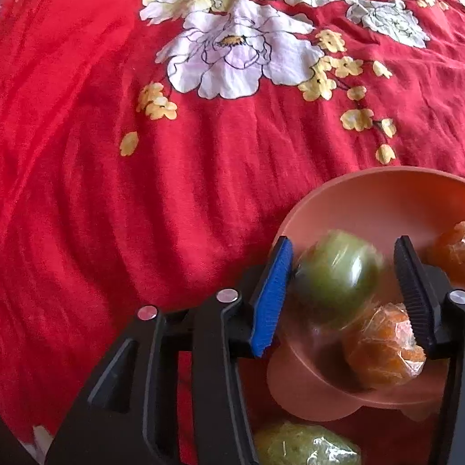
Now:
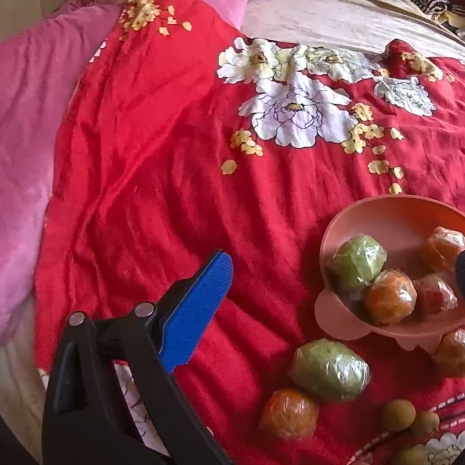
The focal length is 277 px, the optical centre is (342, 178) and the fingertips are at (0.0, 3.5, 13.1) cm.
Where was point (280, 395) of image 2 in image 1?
out of view
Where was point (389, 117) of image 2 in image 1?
[370, 47]
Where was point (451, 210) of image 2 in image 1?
out of view
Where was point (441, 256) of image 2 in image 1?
out of view
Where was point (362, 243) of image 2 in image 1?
[337, 253]
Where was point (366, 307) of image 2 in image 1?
[349, 363]
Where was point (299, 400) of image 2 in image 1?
out of view
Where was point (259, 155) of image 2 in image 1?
[170, 119]
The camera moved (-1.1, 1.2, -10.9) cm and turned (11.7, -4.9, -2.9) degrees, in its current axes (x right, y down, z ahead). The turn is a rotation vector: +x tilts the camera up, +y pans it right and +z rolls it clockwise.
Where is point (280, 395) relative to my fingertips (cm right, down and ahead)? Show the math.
In image 1: out of view, so can't triangulate
Estimated depth ≈ 13.6 cm
Right of the camera ≈ -4.0 cm
Down from the camera ≈ 14.2 cm
From the fingertips = (right, down, depth) - fingertips = (-4.0, 14.2, 13.6) - (0.0, 3.5, 13.1) = (-4.0, 10.7, 0.5) cm
Would the fingertips close on that exact spot? no
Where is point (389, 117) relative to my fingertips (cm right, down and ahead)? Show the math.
In image 1: (370, 47)
Lens distortion: too large to triangulate
Estimated depth ≈ 35.8 cm
Right of the camera ≈ 6.3 cm
Down from the camera ≈ -8.0 cm
From the fingertips = (right, down, depth) - fingertips = (6.3, -8.0, 35.8) - (0.0, 3.5, 13.1) = (6.3, -11.5, 22.7) cm
Would the fingertips close on that exact spot? no
